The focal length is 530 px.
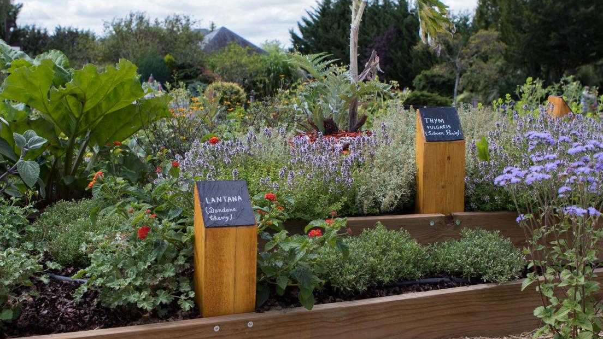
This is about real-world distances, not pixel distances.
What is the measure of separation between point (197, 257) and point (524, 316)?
5.80 ft

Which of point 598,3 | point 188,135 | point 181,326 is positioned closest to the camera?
point 181,326

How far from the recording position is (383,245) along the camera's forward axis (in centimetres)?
276

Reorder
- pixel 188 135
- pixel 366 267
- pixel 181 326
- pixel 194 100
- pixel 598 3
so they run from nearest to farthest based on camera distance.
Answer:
pixel 181 326 → pixel 366 267 → pixel 188 135 → pixel 194 100 → pixel 598 3

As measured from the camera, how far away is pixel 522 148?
370cm

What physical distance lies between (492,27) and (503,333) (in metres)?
28.5

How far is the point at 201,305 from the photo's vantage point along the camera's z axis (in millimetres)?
2308

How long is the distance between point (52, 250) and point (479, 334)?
7.35ft

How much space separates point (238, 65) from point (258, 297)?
49.3 feet

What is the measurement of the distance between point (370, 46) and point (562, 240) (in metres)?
25.8

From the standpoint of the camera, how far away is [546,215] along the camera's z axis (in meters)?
2.48

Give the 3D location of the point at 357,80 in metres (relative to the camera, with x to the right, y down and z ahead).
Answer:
(0.54, -0.85, 5.11)

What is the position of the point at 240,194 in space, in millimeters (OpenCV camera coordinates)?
(-267, 109, 2340)

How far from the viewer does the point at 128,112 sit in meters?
3.78

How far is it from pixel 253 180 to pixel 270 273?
86cm

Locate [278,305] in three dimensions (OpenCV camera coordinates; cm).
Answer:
(-11, 63, 247)

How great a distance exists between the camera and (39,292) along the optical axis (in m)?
2.21

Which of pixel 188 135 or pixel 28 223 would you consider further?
pixel 188 135

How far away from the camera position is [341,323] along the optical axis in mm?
2455

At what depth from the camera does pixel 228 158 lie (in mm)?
3491

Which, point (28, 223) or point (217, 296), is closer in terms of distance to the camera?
point (217, 296)

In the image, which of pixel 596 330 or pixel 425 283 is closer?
pixel 596 330

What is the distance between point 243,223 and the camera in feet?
7.30
